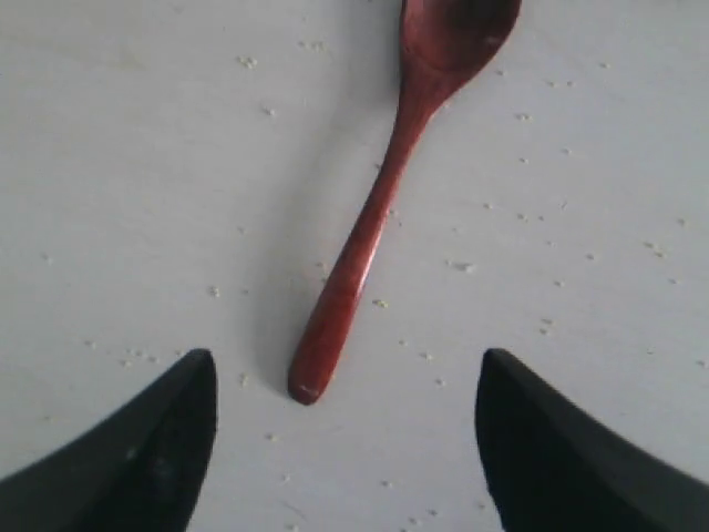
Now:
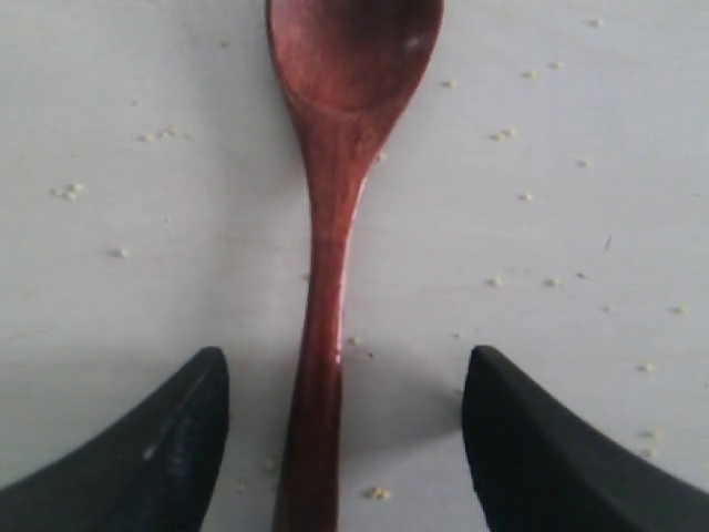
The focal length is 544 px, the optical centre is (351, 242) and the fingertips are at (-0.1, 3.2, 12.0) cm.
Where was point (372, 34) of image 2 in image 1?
[465, 28]
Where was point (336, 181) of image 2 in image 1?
[416, 110]
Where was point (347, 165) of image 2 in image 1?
[425, 103]
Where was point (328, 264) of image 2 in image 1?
[396, 159]
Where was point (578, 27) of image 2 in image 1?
[593, 64]
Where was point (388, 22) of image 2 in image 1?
[477, 22]
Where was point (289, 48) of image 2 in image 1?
[412, 18]
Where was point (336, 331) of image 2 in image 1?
[388, 204]
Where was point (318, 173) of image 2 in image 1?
[406, 102]
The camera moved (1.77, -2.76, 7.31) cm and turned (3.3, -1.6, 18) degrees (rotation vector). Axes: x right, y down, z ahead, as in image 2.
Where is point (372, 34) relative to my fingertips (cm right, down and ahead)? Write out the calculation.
In image 1: (465, 28)
Lens distortion: small
With the camera's turn undone = (465, 28) rotated by (-3.3, 1.6, -18) degrees = (412, 36)
Shift in x = 412 - 372 = 40 px
Pixels from centre = 412 - 351 = 61 px
Depth = (focal length * move right - pixels from centre * move ahead) / shift = (544 * 1.77 - 61 * 7.31) / 40 = (962.88 - 445.91) / 40 = 516.97 / 40 = 12.9 cm
Right of the camera = (x - centre x) * depth / focal length = (372 - 351) * 12.9 / 544 = 0.5 cm
Down from the camera = (y - centre y) * depth / focal length = (34 - 242) * 12.9 / 544 = -4.9 cm
Offset = (right, down, depth) - fingertips = (0.5, -4.9, 12.9) - (-0.1, 3.2, 12.0) = (0.6, -8.1, 0.9) cm
Between the fingers? no
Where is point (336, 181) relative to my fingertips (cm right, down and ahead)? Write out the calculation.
In image 1: (416, 110)
Lens distortion: small
With the camera's turn undone = (416, 110) rotated by (-3.3, 1.6, -18) degrees = (392, 126)
Shift in x = 392 - 336 = 56 px
Pixels from centre = 392 - 351 = 41 px
Depth = (focal length * move right - pixels from centre * move ahead) / shift = (544 * 1.77 - 41 * 7.31) / 56 = (962.88 - 299.71) / 56 = 663.17 / 56 = 11.8 cm
Right of the camera = (x - centre x) * depth / focal length = (336 - 351) * 11.8 / 544 = -0.3 cm
Down from the camera = (y - centre y) * depth / focal length = (181 - 242) * 11.8 / 544 = -1.3 cm
Offset = (right, down, depth) - fingertips = (-0.3, -1.3, 11.8) - (-0.1, 3.2, 12.0) = (-0.2, -4.5, -0.2) cm
Between the fingers? no
